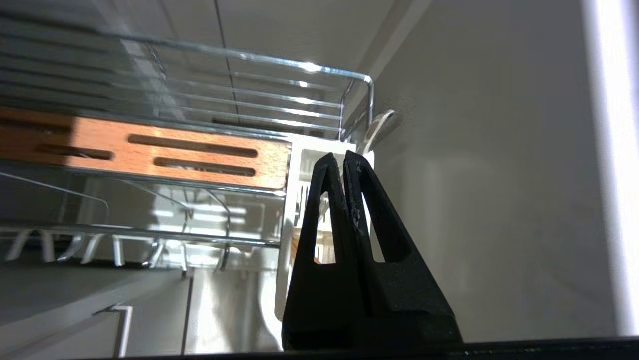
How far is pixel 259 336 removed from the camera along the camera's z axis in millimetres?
802

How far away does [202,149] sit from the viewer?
1.014ft

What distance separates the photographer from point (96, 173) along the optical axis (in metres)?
0.296

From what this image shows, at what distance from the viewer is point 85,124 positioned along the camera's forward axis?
302mm

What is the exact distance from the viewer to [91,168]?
0.967 ft

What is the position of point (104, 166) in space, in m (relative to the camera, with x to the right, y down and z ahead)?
(-0.197, -0.017, 0.296)

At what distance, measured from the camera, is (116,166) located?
0.296 m

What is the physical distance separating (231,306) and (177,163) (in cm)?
62.2

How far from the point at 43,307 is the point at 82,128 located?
0.161m

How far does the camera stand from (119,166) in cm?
29.7

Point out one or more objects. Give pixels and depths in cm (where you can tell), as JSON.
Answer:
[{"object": "wooden strip", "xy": [165, 154], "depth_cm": 30.4}, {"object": "white utensil cup", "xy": [304, 169]}]

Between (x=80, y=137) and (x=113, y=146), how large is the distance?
0.032 meters

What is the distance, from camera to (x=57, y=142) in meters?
0.297

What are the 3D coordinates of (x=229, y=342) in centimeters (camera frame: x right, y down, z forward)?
(-22.0, 38.9, 79.7)
